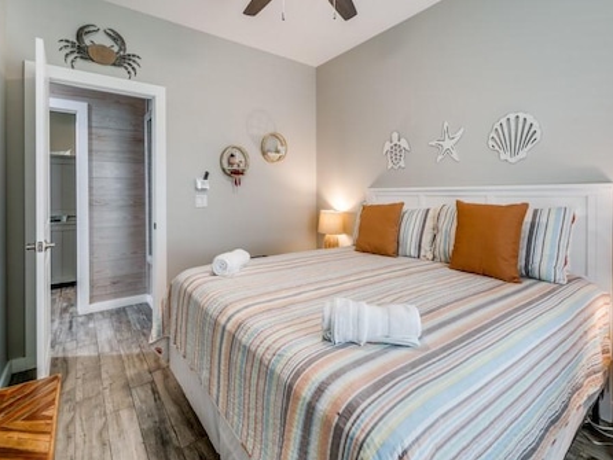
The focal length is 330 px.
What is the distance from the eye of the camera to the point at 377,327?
1060 millimetres

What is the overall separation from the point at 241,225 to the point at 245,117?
1.13 metres

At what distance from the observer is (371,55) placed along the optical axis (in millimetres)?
3167

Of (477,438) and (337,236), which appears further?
(337,236)

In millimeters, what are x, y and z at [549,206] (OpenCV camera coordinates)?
(1550, -161, 2043)

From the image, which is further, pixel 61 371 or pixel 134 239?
pixel 134 239

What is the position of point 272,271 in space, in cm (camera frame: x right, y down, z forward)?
(-20, 23, 203)

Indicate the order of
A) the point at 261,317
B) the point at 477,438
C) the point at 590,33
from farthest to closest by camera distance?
the point at 590,33 → the point at 261,317 → the point at 477,438

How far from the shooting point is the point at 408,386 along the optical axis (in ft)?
2.85

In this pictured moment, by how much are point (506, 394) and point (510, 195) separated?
1.66 meters

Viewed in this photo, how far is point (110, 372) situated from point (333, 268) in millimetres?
1730

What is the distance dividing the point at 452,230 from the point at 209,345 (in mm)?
1730

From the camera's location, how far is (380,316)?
1.08 metres

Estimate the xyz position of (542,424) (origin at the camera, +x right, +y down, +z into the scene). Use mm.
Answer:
(804, 652, 1167)

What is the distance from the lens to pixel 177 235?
308cm

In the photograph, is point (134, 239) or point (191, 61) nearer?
point (191, 61)

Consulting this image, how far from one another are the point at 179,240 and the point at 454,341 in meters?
2.60

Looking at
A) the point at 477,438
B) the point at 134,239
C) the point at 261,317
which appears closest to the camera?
the point at 477,438

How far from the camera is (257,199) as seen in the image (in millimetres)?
3556

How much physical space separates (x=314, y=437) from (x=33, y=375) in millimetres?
2561

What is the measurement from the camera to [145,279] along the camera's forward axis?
407 cm

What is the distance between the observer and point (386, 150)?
3134mm

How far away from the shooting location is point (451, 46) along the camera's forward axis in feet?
8.17
